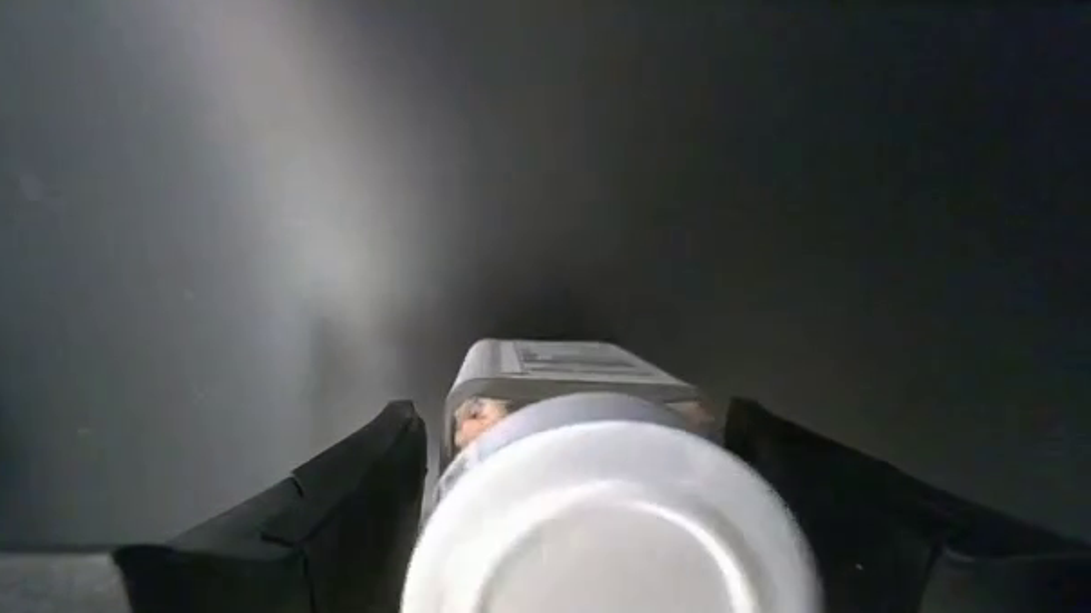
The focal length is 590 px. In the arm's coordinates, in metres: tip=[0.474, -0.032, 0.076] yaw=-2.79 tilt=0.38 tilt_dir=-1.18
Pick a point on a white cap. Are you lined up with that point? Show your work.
White cap: pixel (610, 539)
Spot straight below the gripper: (571, 431)
Error right in the picture ≈ 0.001 m
Error up in the picture ≈ -0.004 m
Picture right, in the arm's axes = (cos(yaw), sin(yaw)) = (cos(-2.79), sin(-2.79)) = (-0.939, -0.344)
Picture up, in the arm's axes = (-sin(yaw), cos(yaw)) = (0.344, -0.939)
Move = error right × picture right + error up × picture up = 0.001 × (-0.939, -0.344) + (-0.004) × (0.344, -0.939) = (-0.002, 0.003) m
Goal = tip + move = (0.474, -0.032) + (-0.002, 0.003) = (0.472, -0.029) m
Distance to move = √((-0.002)² + 0.003²) = 0.004 m
Lined up (within 0.02 m)? 0.004 < 0.02, so yes
